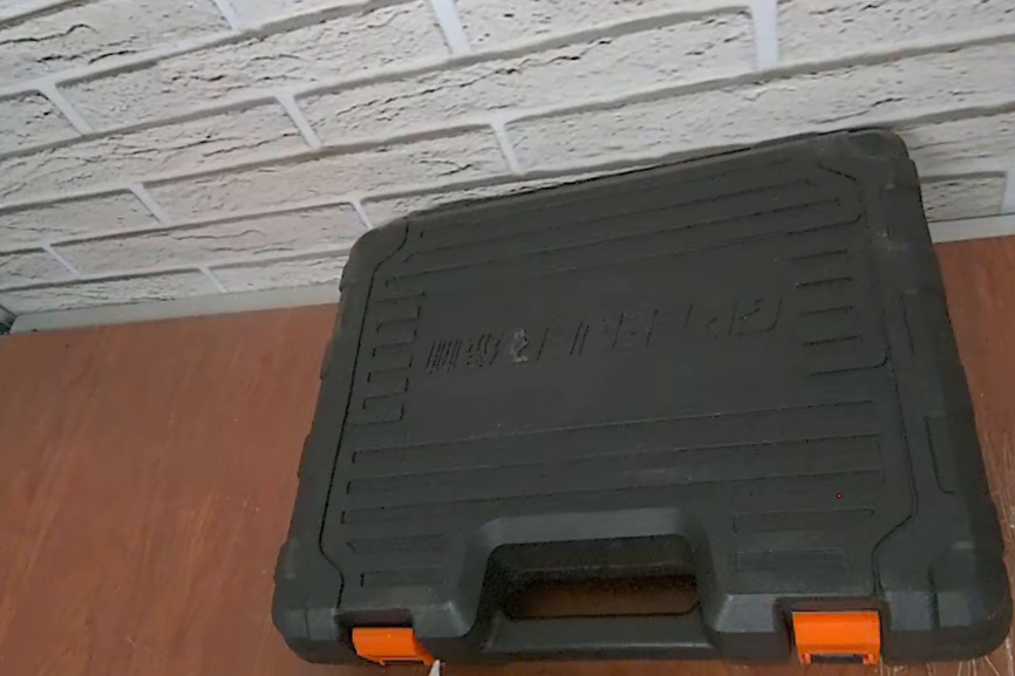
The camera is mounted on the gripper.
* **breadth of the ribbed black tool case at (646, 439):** 35.2 cm
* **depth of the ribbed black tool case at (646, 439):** 39.9 cm
